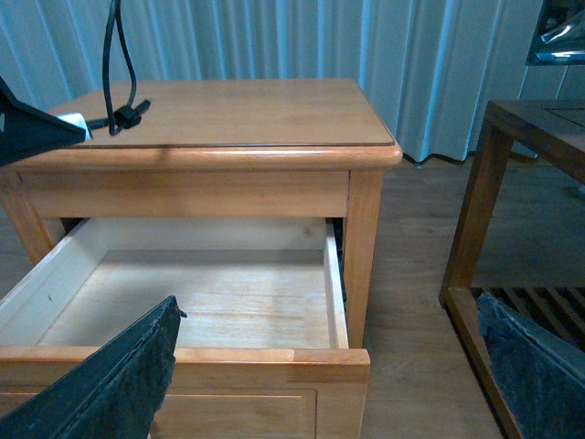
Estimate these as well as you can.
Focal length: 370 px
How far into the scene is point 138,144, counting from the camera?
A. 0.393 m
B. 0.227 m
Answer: A
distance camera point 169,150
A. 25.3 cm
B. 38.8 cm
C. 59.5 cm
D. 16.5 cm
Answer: B
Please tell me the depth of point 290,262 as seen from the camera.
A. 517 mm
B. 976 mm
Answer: A
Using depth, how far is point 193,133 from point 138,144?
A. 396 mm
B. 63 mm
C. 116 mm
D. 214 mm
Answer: B
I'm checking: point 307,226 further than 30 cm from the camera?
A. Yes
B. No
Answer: A
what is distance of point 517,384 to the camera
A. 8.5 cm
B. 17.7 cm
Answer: A
